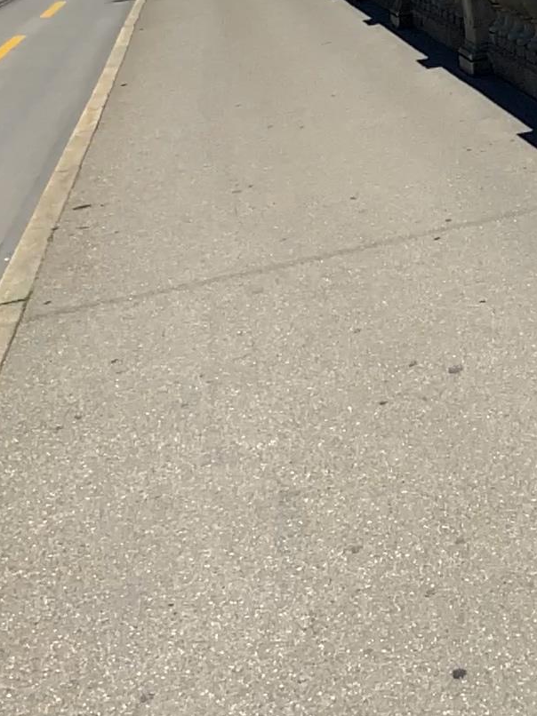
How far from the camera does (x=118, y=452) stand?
383 cm

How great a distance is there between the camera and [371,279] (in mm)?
4892

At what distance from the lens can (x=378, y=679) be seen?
258 centimetres

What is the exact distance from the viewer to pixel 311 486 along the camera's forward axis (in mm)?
3418

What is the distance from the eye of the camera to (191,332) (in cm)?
466

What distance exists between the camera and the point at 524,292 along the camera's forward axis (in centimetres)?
450

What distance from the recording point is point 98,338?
4.76 meters

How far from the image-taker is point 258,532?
3.23 meters

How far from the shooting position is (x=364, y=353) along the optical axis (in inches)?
167
